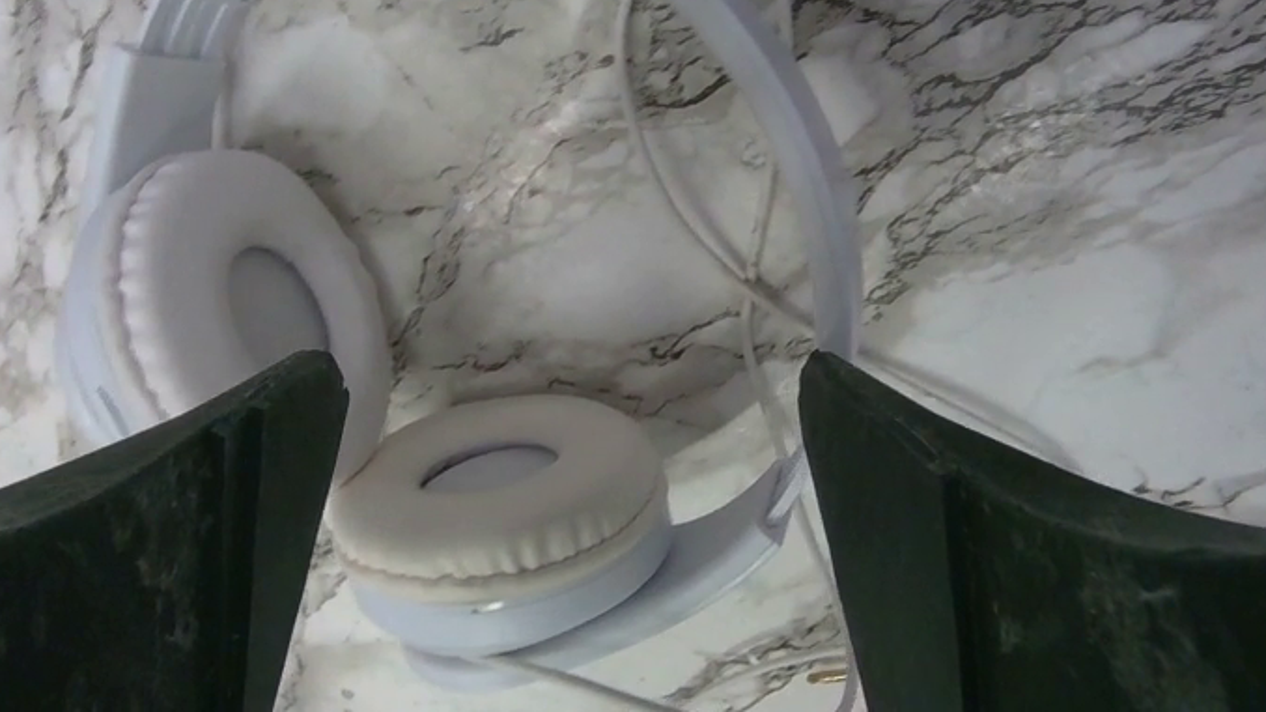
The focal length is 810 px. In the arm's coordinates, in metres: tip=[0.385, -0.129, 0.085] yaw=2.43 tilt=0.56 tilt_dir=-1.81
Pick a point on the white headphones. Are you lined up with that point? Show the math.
White headphones: at (518, 554)
Where the gripper would land: (651, 243)
Gap right in the image ≈ -0.013 m
Gap up in the image ≈ -0.047 m
Image right, in the arm's axes = (cos(yaw), sin(yaw)) = (cos(2.43), sin(2.43)) = (-0.757, 0.653)
Image up, in the arm's axes = (-sin(yaw), cos(yaw)) = (-0.653, -0.757)
Move = gap right * image right + gap up * image up = -0.013 * (-0.757, 0.653) + (-0.047) * (-0.653, -0.757) = (0.041, 0.027) m
New position = tip + move = (0.385, -0.129) + (0.041, 0.027) = (0.426, -0.102) m
Distance to move = sqrt(0.041^2 + 0.027^2) = 0.049 m
Lined up (within 0.02 m)? 0.049 >= 0.02, so no
